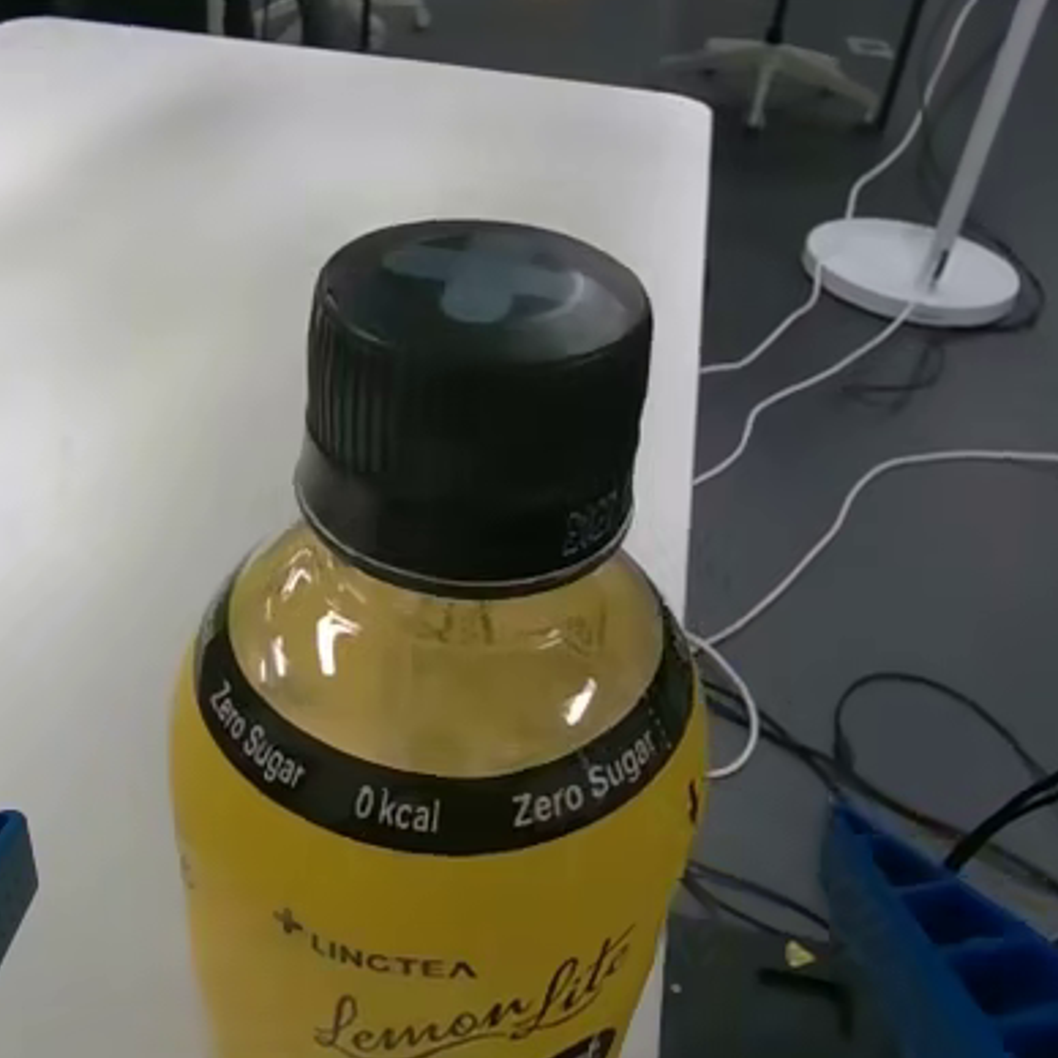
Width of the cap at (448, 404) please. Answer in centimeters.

2.9 centimeters.

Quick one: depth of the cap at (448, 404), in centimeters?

8.4 centimeters.

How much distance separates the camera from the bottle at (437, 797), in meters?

0.099 meters.

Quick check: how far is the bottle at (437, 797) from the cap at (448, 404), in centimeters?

3.7 centimeters.

